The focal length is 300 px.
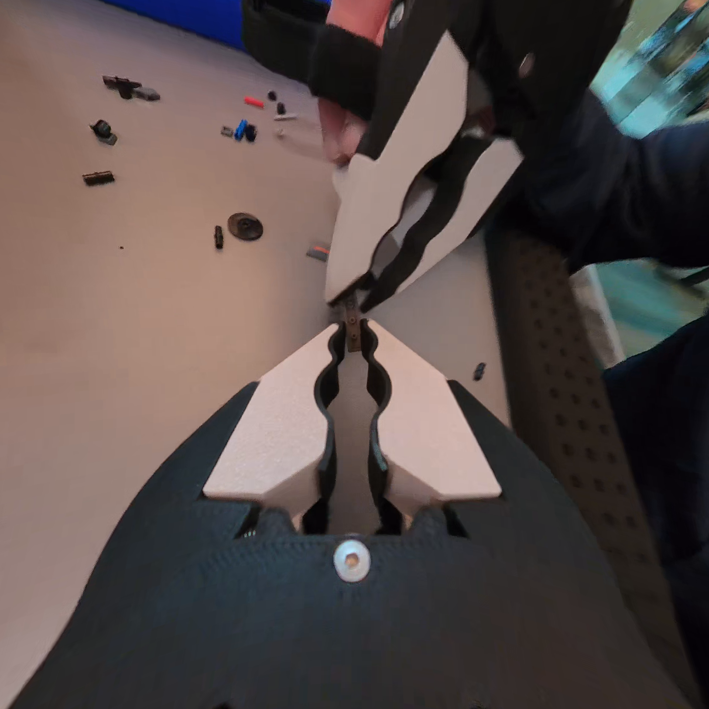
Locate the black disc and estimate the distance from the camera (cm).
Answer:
[245,226], 21.4 cm

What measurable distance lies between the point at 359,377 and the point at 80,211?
198 millimetres

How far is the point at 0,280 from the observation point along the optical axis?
5.94 inches

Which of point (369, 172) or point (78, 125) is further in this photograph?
point (78, 125)

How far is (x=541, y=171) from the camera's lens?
0.267 m

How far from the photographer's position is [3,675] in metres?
0.104

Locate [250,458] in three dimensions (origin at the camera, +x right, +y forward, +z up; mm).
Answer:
(-25, 70, -25)

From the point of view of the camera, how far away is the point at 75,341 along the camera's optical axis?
152 mm

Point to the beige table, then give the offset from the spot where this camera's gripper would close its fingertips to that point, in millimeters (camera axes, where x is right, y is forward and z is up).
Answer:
(153,326), offset (-114, 17, 1)

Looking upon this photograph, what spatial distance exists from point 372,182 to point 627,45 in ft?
16.904

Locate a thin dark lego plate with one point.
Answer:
(353,334)

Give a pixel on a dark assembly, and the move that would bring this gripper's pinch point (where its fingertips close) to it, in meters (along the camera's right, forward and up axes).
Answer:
[130, 87], offset (-0.168, 0.072, 0.185)

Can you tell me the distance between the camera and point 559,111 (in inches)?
4.93

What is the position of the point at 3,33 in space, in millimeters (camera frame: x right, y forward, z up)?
(-246, 208, 225)

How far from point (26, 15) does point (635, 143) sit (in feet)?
1.738

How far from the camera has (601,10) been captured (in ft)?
0.348

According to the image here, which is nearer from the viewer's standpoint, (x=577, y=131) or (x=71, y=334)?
(x=71, y=334)

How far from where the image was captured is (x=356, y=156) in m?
0.113

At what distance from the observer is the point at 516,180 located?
0.469 ft

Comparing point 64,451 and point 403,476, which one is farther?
point 64,451

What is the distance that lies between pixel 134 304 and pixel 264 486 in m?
0.160
